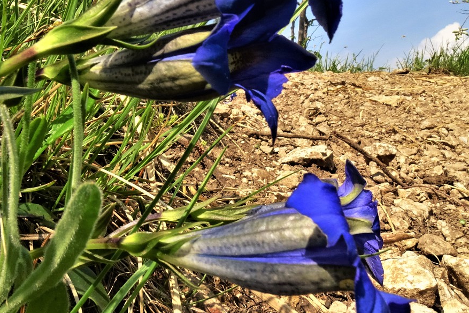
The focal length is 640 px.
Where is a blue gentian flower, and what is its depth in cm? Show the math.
Location: (304, 252)
Endpoints: (187, 234), (409, 302)
Size in the image = √((409 - 187)² + (302 - 234)²) = 232 px
Actual size ≈ 4.7 cm
Distance = focal length · actual size / size in the image = 640 · 4.7 / 232 = 13.0 cm
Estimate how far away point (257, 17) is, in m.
0.129
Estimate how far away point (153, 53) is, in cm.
13.5
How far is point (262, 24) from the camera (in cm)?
12.9
